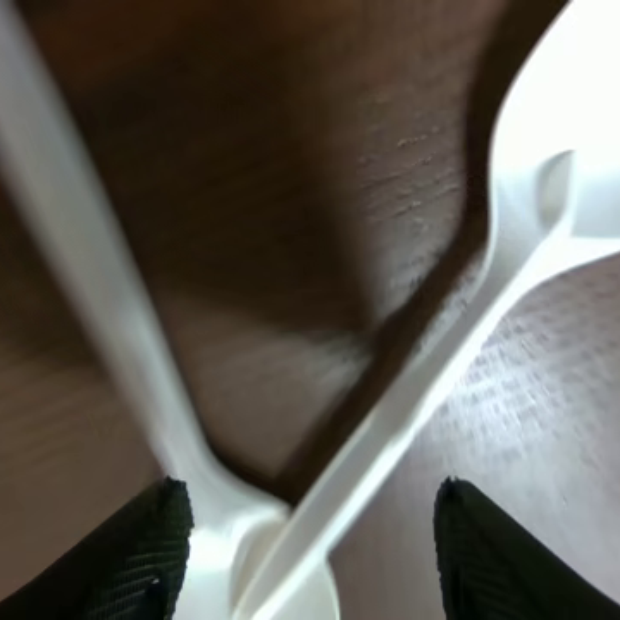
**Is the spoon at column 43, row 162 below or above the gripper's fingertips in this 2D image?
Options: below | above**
above

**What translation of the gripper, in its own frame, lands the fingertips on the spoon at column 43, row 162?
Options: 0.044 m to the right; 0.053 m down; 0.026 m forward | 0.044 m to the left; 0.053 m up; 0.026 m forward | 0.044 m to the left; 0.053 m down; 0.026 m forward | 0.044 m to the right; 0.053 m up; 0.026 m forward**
0.044 m to the left; 0.053 m up; 0.026 m forward

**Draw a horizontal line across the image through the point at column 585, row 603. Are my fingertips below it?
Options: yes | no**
no

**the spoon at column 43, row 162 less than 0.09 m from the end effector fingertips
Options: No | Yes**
Yes

